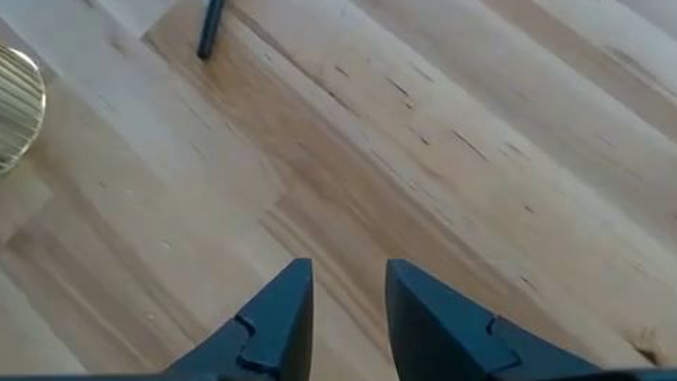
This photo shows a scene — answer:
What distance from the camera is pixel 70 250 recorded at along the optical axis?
8.67 inches

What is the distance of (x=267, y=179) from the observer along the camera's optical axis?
22.6 cm

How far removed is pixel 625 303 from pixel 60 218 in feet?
0.88

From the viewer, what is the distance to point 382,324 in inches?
8.25

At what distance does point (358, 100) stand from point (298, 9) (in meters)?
0.06

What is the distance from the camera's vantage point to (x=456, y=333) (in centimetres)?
7.1

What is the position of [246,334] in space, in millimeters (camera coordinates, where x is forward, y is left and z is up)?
(67, 14, -21)

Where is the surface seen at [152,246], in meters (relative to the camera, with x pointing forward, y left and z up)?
(0.220, 0.091, -0.027)

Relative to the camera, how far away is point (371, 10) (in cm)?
24.5

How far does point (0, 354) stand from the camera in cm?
21.0

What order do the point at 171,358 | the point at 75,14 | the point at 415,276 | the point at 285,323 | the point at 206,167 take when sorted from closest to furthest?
1. the point at 285,323
2. the point at 415,276
3. the point at 171,358
4. the point at 206,167
5. the point at 75,14

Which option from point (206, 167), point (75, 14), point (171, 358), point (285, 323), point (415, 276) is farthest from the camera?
point (75, 14)

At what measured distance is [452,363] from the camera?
0.07m

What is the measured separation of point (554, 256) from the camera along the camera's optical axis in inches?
8.46

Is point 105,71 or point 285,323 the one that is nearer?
point 285,323

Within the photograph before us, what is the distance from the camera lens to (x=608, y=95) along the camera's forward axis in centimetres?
23.1

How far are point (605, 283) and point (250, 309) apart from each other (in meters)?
0.19

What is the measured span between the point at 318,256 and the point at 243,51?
11.4cm

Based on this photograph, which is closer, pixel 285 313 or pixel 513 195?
pixel 285 313

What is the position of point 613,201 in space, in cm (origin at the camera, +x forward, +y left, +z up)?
(22.0, -12.7, -0.5)

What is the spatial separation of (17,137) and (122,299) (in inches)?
4.13

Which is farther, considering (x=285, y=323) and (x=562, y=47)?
(x=562, y=47)

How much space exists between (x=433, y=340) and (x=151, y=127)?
0.20 m
